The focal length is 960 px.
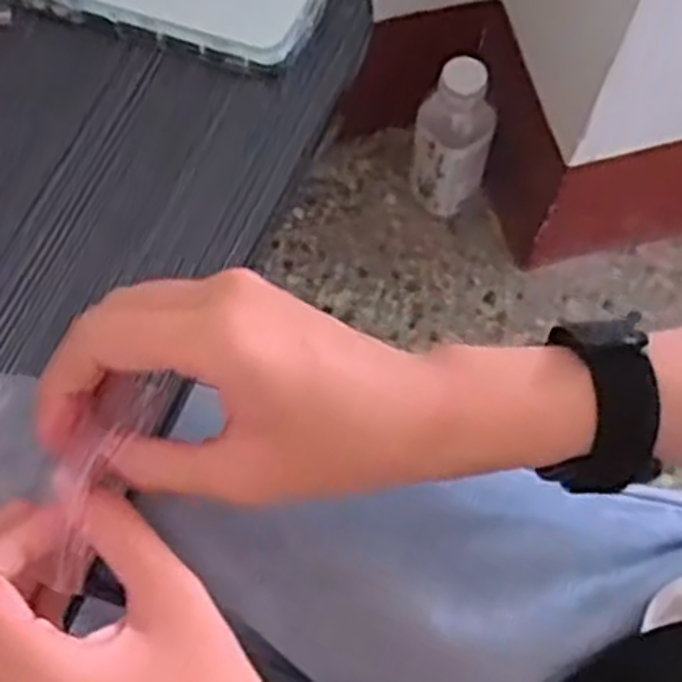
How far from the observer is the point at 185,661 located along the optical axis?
0.882 feet

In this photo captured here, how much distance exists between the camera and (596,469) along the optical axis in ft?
1.085

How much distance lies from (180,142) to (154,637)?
9.45 inches

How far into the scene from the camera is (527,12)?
0.787m

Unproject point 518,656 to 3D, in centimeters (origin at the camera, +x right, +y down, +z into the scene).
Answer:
(7.1, 12.7, 38.2)

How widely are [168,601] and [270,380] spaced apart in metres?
0.071

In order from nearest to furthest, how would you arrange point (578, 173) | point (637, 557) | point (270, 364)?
point (270, 364) < point (637, 557) < point (578, 173)

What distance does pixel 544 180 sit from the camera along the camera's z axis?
2.982 feet

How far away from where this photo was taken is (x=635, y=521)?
41.6 cm

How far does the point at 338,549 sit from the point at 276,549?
0.083ft

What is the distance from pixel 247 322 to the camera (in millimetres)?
285

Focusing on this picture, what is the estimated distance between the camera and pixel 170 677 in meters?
0.264

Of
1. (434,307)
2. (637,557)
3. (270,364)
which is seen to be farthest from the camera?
(434,307)

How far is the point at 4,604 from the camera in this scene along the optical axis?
0.257 metres

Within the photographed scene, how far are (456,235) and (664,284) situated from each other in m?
0.206

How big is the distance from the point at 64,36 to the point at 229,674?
31.0cm

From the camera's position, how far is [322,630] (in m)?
0.398

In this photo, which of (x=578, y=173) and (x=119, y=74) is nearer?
(x=119, y=74)

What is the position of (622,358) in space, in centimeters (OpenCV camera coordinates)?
(9.1, 0.6, 31.9)

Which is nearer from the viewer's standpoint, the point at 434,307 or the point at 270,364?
the point at 270,364

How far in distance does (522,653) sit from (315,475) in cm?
14.2

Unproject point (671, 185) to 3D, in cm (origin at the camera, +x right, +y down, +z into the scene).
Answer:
(29.8, -13.8, 90.2)
